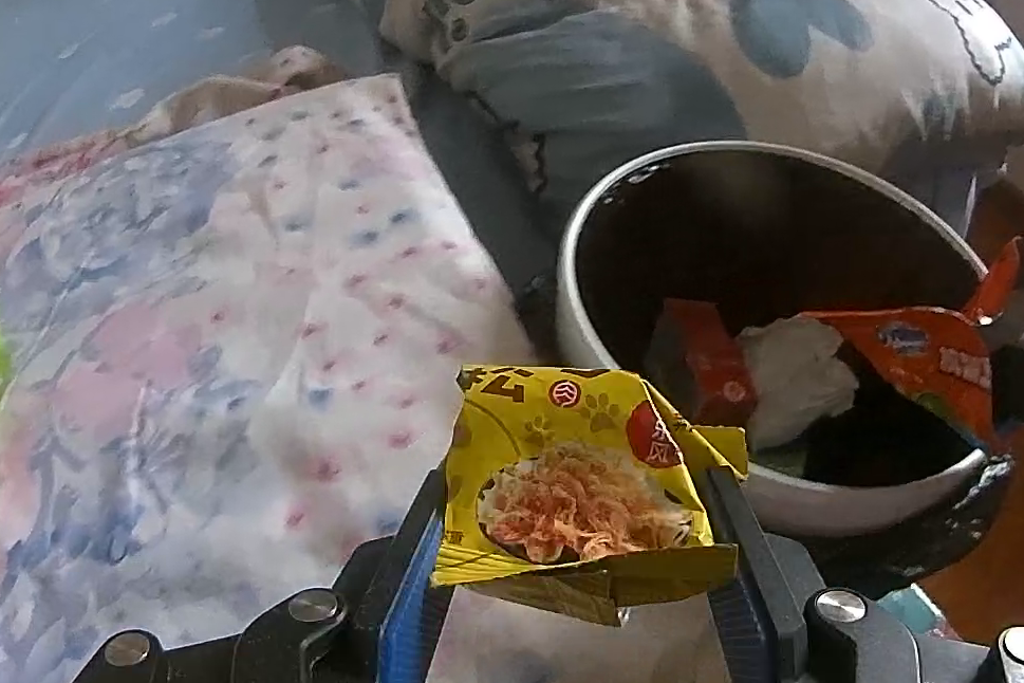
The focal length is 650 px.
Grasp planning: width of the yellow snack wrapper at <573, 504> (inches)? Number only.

1.7

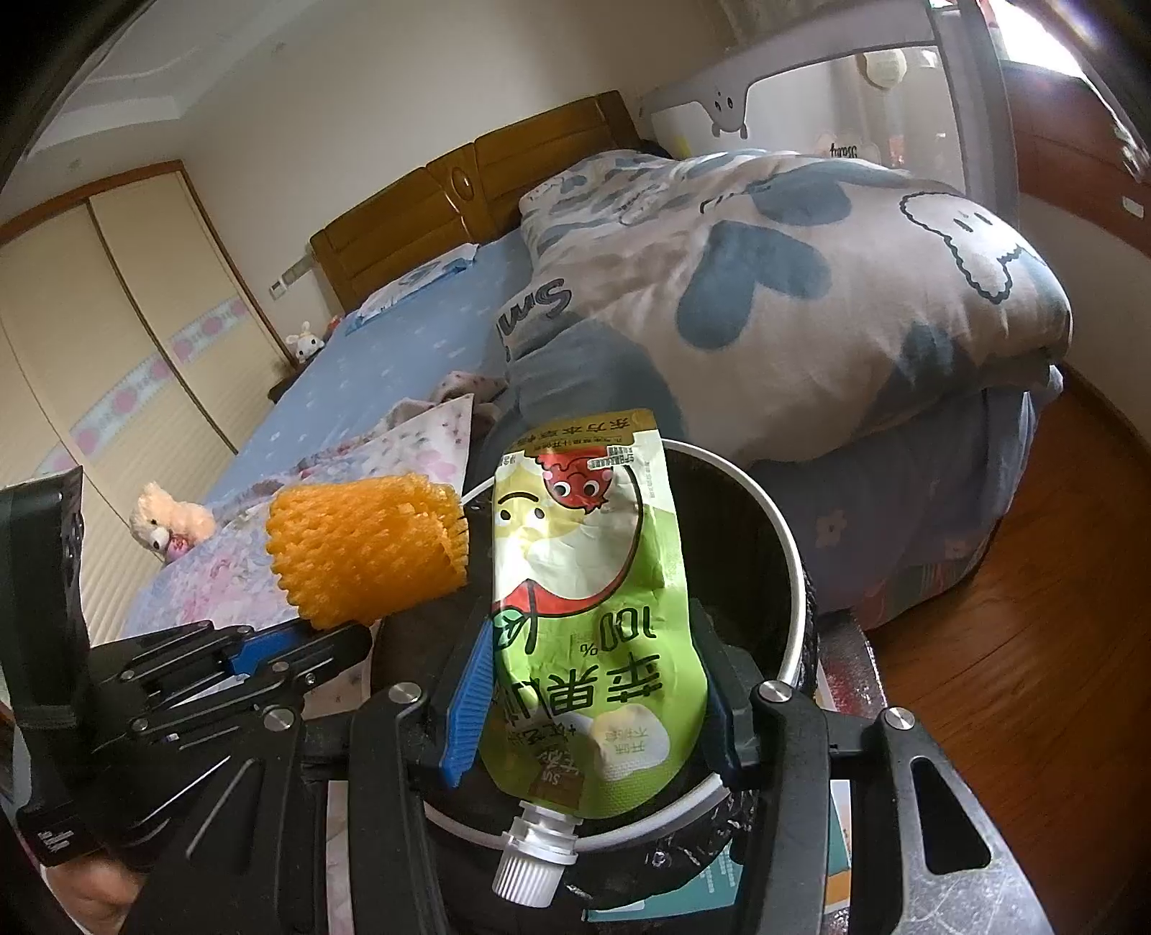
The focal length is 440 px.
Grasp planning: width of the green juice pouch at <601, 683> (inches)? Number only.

1.9

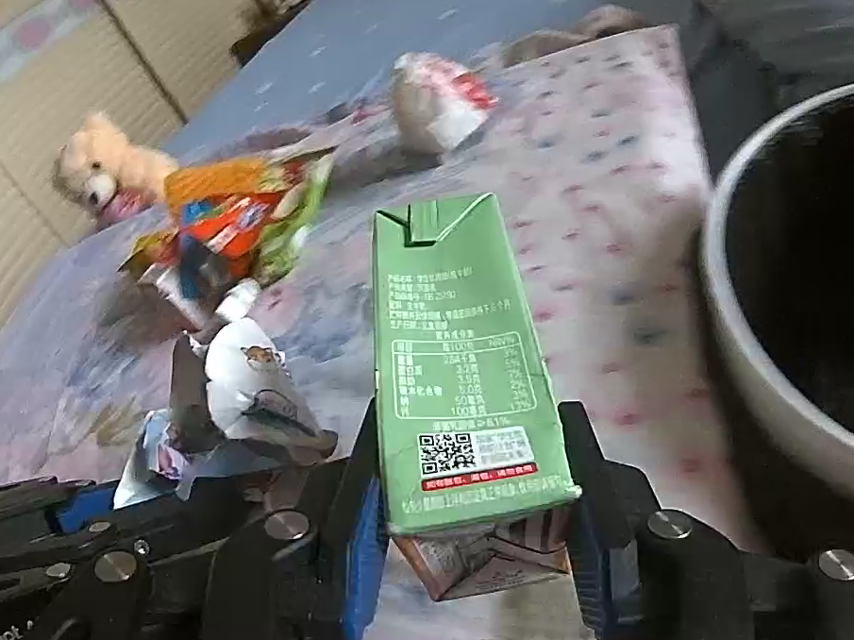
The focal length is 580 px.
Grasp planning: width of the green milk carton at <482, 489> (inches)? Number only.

1.3

